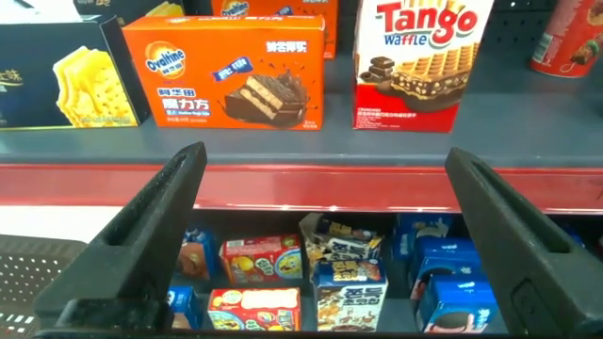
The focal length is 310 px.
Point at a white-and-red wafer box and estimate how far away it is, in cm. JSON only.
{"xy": [414, 61], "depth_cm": 26.6}
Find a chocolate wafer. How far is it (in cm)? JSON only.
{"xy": [231, 70], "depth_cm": 28.1}
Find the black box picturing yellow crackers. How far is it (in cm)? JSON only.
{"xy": [61, 76], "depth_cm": 30.4}
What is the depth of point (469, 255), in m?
0.548
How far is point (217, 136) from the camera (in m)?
0.315
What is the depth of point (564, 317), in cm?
6.6
